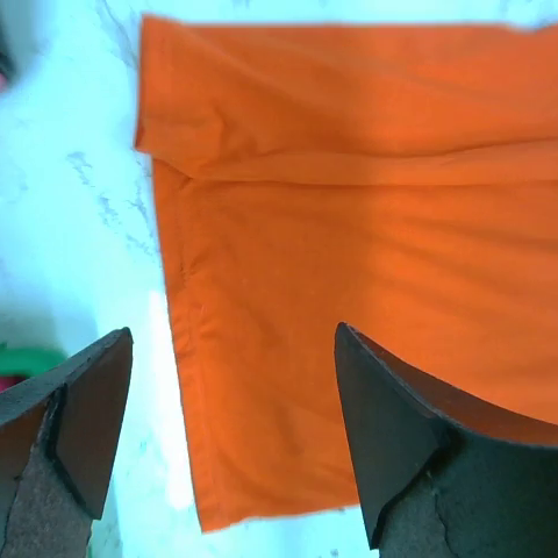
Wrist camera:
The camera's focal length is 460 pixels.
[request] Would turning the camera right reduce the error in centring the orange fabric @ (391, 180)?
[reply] Yes
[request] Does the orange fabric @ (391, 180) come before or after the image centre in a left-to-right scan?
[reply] After
